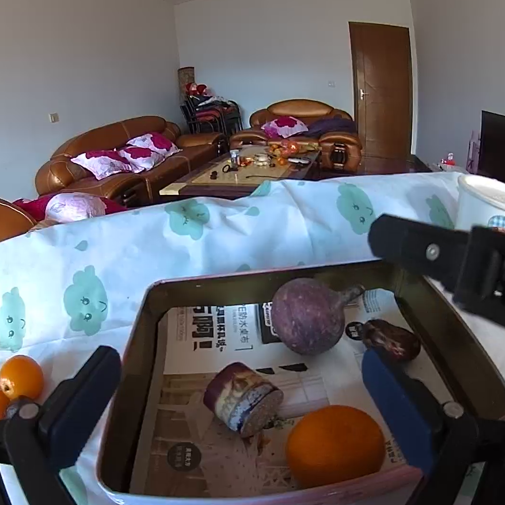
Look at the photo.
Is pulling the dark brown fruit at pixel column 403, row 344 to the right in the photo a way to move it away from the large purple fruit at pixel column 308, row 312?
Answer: Yes
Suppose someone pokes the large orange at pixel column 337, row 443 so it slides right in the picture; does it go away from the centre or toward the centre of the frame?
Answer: Away from the centre
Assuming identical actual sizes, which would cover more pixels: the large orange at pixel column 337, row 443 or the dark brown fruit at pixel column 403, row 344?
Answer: The large orange
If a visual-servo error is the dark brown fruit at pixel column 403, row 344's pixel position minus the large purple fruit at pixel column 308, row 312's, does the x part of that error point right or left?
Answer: Right
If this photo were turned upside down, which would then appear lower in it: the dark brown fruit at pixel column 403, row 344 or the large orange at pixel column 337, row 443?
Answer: The dark brown fruit
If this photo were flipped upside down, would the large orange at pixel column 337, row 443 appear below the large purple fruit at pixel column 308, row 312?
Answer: No
